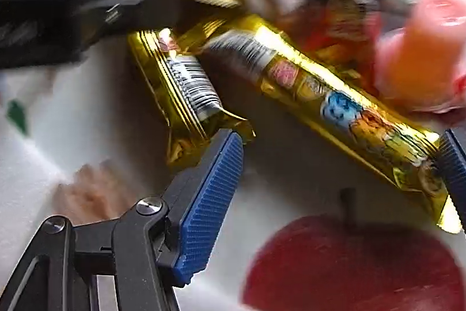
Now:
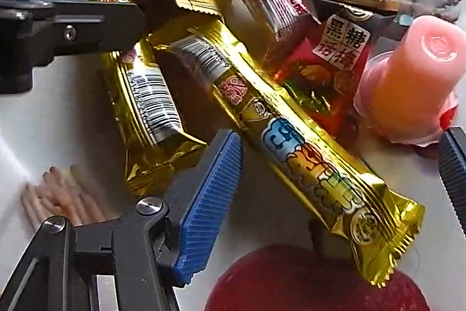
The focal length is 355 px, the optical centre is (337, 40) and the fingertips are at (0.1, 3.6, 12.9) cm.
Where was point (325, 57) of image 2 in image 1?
[343, 35]
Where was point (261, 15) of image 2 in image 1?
[276, 1]
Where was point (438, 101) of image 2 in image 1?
[450, 68]
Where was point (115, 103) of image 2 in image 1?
[154, 90]
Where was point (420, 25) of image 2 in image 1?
out of view
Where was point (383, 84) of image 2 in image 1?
[398, 56]
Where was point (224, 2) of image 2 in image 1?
out of view
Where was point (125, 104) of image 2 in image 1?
[166, 88]
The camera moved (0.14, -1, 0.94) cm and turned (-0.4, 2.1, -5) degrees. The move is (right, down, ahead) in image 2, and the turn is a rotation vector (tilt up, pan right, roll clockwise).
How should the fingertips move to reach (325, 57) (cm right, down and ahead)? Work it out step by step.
Match in image 1: (343, 35)
Lens distortion: small
Without the rotation = (343, 35) rotated by (0.4, -2.1, 5) degrees = (331, 32)
Shift in y = 32 − 57 = -25 px
Pixels from centre = 32 − 40 = -8 px
Depth = (focal length × move down − pixels from centre × move ahead) / shift = (355 × (-1) − (-8) × 0.94) / (-25) = (-355 − (-7.52)) / (-25) = -347.48 / (-25) = 13.9 cm
Right of the camera = (x − centre x) × depth / focal length = (325 − 337) × 13.9 / 355 = -0.5 cm
Down from the camera = (y − centre y) × depth / focal length = (57 − 40) × 13.9 / 355 = 0.7 cm
Offset = (right, down, depth) − fingertips = (-0.5, 0.7, 13.9) − (0.1, 3.6, 12.9) = (-0.6, -2.9, 1.0) cm
Would the fingertips close on that exact spot? no
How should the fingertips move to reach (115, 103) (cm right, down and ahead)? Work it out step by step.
Match in image 1: (154, 90)
Lens distortion: too large to triangulate
Estimated depth ≈ 11.8 cm
Right of the camera ≈ -8.7 cm
Down from the camera ≈ 2.5 cm
Offset = (right, down, depth) − fingertips = (-8.7, 2.5, 11.8) − (0.1, 3.6, 12.9) = (-8.8, -1.1, -1.1) cm
Would the fingertips close on that exact spot? no
